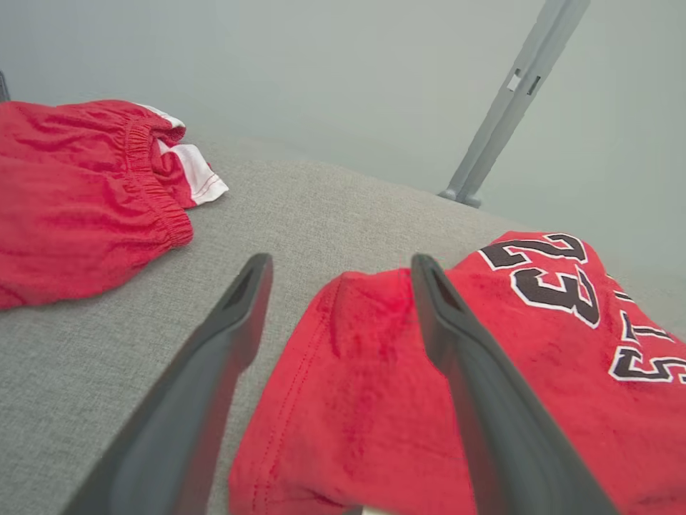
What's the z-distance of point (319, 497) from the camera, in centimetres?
Looks like 14.3 cm.

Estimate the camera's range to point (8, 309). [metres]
0.170 m.

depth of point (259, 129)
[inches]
It's about 26.6 in away.

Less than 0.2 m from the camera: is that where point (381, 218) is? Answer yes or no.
No.

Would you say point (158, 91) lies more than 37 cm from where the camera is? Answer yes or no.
Yes.

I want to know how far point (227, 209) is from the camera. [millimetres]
Roughly 274 mm from the viewpoint.

